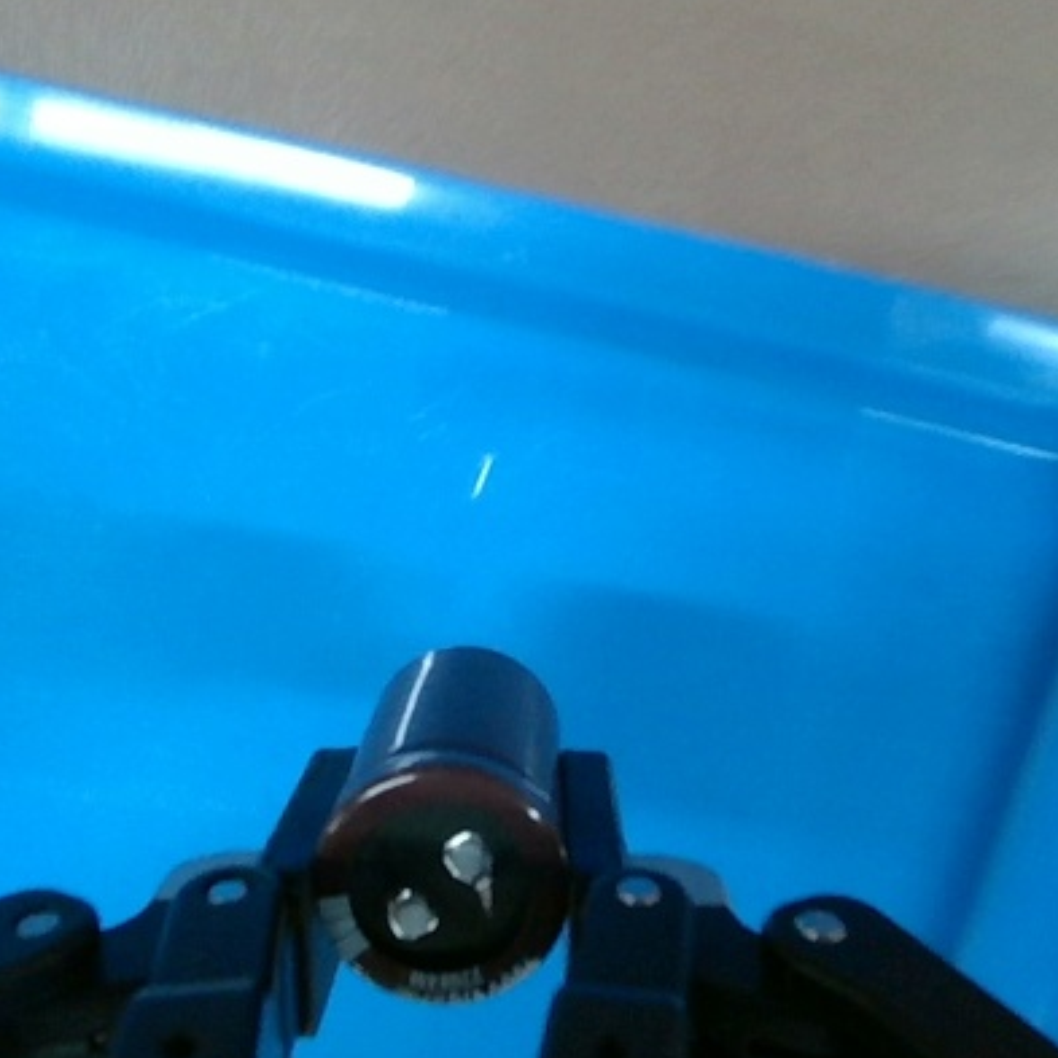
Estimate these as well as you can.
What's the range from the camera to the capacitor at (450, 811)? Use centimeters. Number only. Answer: 13.0
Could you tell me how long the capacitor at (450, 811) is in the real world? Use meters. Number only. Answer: 0.053
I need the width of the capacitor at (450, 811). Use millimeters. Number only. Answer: 29
